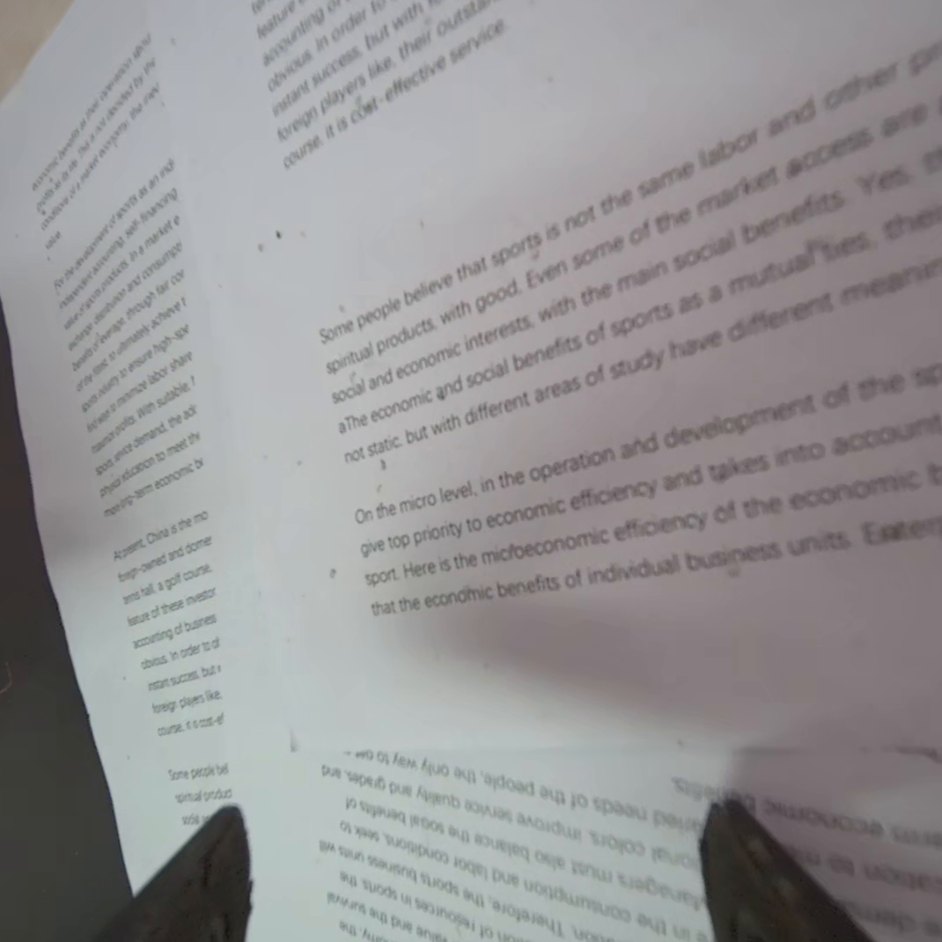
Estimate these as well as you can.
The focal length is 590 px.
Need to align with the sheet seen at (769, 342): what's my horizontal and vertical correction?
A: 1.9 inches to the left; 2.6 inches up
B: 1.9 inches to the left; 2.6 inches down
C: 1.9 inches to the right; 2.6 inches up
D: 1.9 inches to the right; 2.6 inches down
C
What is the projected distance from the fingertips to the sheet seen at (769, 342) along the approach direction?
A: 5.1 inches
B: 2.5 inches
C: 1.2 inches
C
